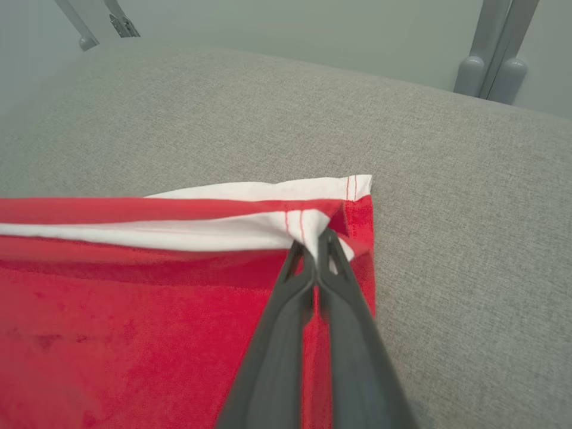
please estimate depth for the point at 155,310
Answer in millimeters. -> 169 mm
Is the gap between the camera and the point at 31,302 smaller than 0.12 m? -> no
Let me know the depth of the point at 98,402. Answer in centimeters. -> 15.1 cm
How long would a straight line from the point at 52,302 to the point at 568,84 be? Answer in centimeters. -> 62.5 cm
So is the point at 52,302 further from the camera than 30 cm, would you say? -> no
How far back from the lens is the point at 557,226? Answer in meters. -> 0.157 m
